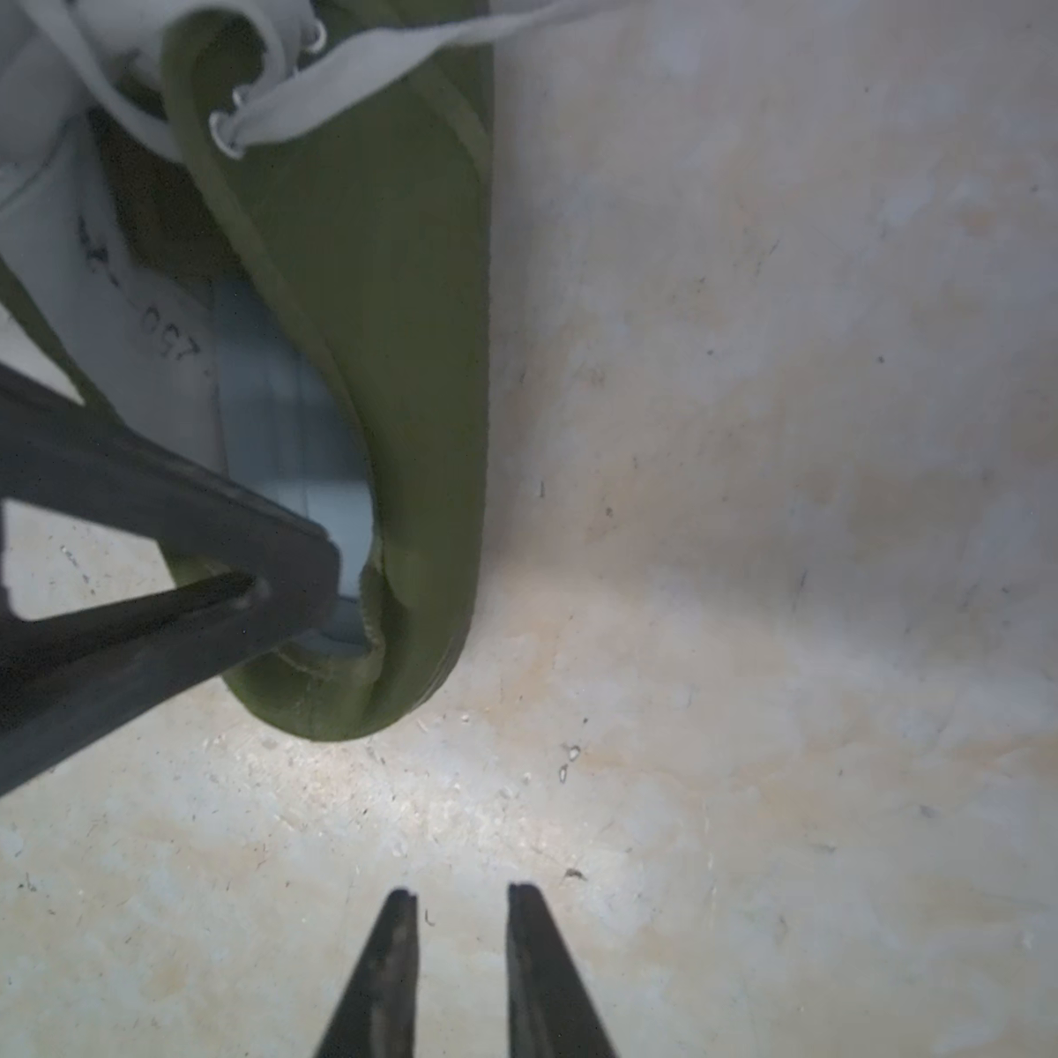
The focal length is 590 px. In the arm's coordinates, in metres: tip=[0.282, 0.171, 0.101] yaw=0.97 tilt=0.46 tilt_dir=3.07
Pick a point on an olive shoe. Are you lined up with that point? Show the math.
Olive shoe: pixel (390, 367)
Spot straight below the gripper: (539, 712)
Gap right in the image ≈ -0.032 m
Gap up in the image ≈ 0.089 m
Image right, in the arm's axes = (cos(yaw), sin(yaw)) = (cos(0.97), sin(0.97)) = (0.565, 0.825)
Image up, in the arm's axes = (-sin(yaw), cos(yaw)) = (-0.825, 0.565)
Move = gap right × image right + gap up × image up = -0.032 × (0.565, 0.825) + 0.089 × (-0.825, 0.565) = (-0.092, 0.024) m
Target = tip + move = (0.282, 0.171) + (-0.092, 0.024) = (0.190, 0.195) m
Length of the move = √((-0.092)² + 0.024²) = 0.095 m
Lined up (within 0.02 m)? 0.095 ≥ 0.02, so no
